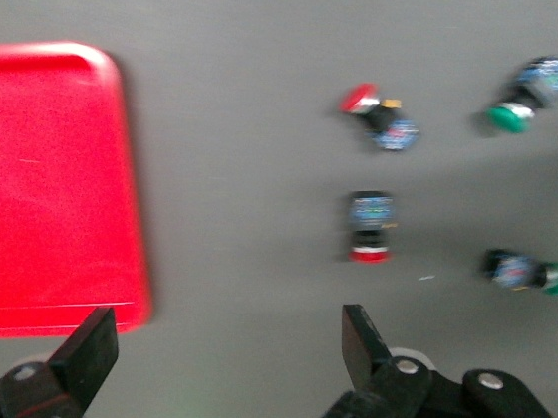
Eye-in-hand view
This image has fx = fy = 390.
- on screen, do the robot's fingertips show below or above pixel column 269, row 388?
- above
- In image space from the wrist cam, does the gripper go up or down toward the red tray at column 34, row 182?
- up
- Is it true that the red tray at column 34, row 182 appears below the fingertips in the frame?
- no
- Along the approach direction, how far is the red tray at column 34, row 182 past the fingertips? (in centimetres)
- 28.3 cm
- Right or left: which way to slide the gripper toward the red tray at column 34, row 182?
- left
